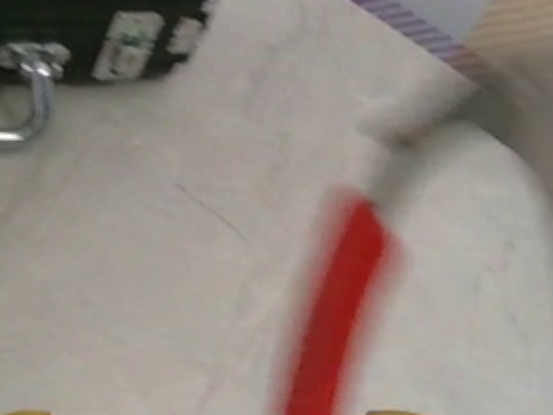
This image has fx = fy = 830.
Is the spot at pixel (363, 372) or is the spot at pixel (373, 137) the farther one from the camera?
the spot at pixel (373, 137)
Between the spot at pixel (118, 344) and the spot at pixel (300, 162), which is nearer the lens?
the spot at pixel (118, 344)
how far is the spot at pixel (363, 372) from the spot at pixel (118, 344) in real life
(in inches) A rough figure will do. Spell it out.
four inches
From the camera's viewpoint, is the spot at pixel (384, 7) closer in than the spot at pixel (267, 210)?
no
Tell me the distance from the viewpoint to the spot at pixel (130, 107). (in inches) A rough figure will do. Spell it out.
seventeen inches
